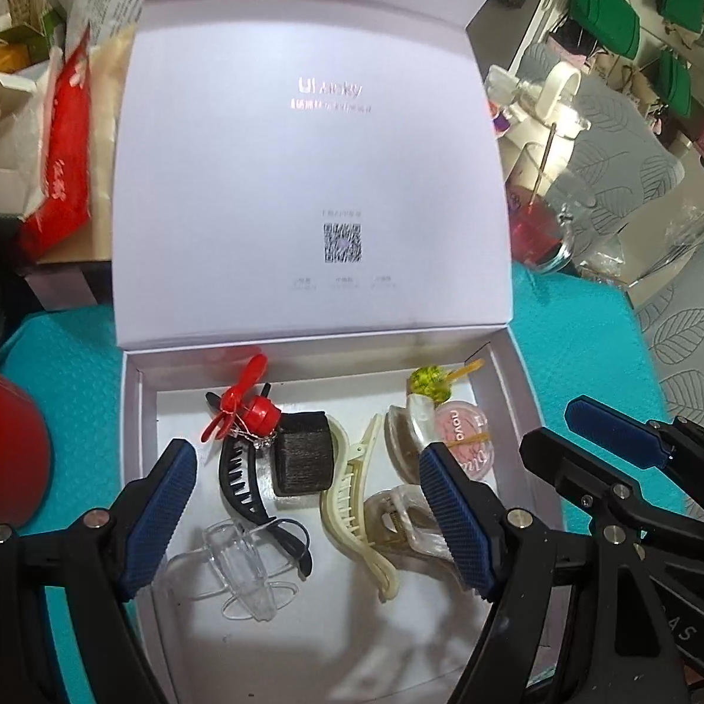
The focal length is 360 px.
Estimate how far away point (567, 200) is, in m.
0.23
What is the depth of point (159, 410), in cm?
19.9
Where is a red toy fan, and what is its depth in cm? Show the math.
Pixel: (258, 416)
Opposite edges: (225, 391), (273, 430)
Size in pixels = √((273 − 225)² + (430 − 391)²) = 62 px
Actual size ≈ 2.9 cm
Distance from the camera = focal length × actual size / size in pixels = 360 × 2.9 / 62 = 16.8 cm
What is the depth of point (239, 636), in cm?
15.1
